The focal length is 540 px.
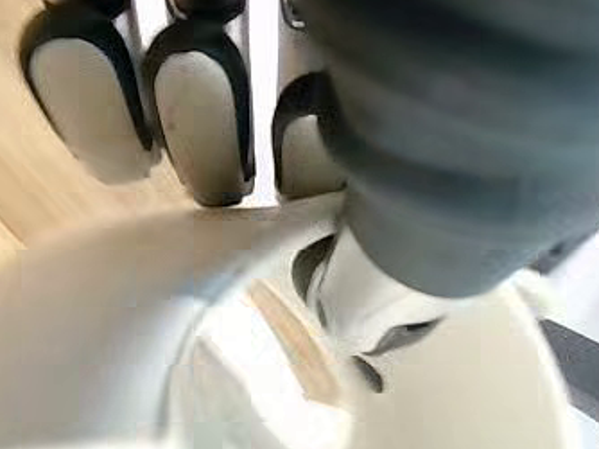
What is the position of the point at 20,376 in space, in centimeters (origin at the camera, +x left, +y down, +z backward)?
(5.4, 2.9, -10.1)

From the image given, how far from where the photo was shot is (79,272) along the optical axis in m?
0.135

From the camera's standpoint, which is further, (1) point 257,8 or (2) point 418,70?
(1) point 257,8

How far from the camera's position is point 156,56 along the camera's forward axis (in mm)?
86

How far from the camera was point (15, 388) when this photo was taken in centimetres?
10.0

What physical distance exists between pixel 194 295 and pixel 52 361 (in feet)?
0.096

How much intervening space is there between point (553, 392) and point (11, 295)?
139mm

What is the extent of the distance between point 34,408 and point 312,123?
73mm

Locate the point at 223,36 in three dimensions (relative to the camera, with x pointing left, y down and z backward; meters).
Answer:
(0.012, -0.031, -0.088)

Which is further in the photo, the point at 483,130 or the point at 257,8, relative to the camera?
the point at 257,8

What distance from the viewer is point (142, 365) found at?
9.6cm

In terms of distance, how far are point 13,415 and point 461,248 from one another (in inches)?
3.39

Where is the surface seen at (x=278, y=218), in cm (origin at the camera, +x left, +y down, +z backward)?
(0.4, -0.1, -10.3)

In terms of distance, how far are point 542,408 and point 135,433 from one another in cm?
9.7

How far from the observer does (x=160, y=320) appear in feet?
0.330

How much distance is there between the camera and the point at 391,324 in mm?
95

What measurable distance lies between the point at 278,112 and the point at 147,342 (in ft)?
0.157

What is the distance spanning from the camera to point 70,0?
7.9 centimetres

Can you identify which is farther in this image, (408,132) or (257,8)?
(257,8)

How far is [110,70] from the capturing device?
0.084 m

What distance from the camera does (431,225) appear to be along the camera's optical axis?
0.214 feet
